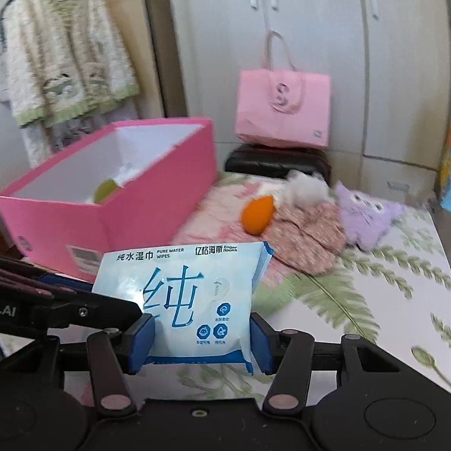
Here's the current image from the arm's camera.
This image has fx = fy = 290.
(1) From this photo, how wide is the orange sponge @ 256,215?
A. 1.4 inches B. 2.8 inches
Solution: A
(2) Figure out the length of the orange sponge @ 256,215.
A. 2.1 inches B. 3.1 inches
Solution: A
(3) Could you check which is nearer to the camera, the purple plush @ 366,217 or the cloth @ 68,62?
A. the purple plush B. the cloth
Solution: A
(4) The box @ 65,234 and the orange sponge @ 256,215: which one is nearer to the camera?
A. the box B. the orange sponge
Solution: A
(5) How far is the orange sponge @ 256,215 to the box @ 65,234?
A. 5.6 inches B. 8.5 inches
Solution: B
